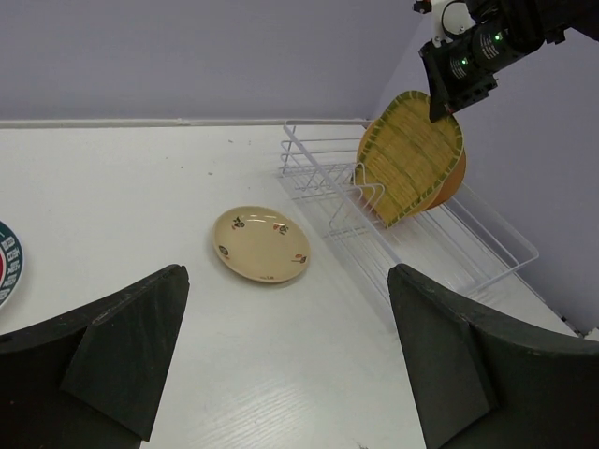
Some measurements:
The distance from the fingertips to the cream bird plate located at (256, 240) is 41.7 cm.
